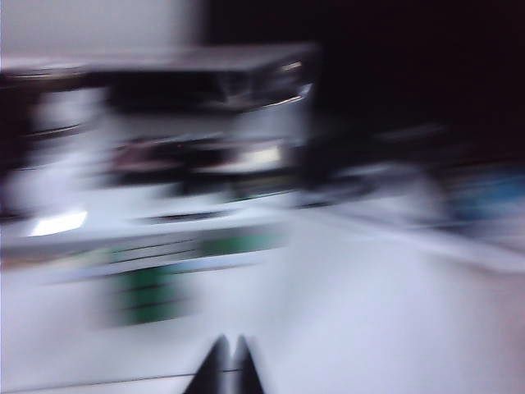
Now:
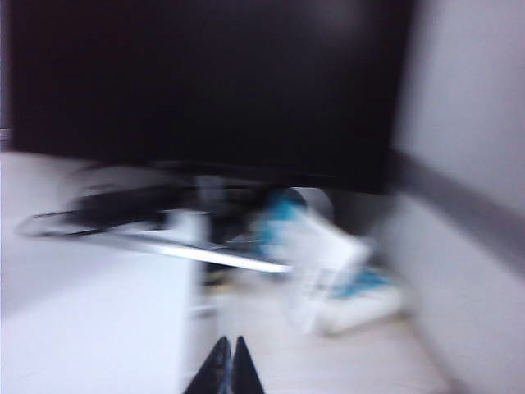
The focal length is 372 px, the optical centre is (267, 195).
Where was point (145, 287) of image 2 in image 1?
[412, 285]
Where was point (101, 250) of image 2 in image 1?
[330, 225]
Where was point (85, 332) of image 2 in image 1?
[394, 347]
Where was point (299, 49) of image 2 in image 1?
out of view
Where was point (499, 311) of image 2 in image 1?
out of view
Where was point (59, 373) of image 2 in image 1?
out of view
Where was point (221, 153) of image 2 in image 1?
[481, 128]
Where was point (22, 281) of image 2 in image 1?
[282, 269]
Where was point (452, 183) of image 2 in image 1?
out of view
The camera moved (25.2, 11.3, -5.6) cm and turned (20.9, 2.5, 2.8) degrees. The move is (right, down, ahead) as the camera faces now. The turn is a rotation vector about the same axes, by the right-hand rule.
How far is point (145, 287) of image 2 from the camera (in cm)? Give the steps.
Same point in image 1: (412, 285)
Lens distortion: small
Corrected for the turn = (412, 285) rotated by (-20.9, -2.5, -2.8) degrees = (425, 438)
Disparity in x = 425 - 145 = 280 px
Pixels from centre = 425 - 267 = 158 px
Depth = (focal length * move right - pixels from centre * move ahead) / disparity = (372 * 25.2 - 158 * (-5.6)) / 280 = (9374.4 - (-884.8)) / 280 = 10259.2 / 280 = 36.6 cm
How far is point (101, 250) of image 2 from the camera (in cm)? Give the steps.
Same point in image 1: (330, 225)
Lens distortion: small
Corrected for the turn = (330, 225) rotated by (-20.9, -2.5, -2.8) degrees = (324, 369)
Disparity in x = 324 - 101 = 223 px
Pixels from centre = 324 - 267 = 57 px
Depth = (focal length * move right - pixels from centre * move ahead) / disparity = (372 * 25.2 - 57 * (-5.6)) / 223 = (9374.4 - (-319.2)) / 223 = 9693.6 / 223 = 43.5 cm
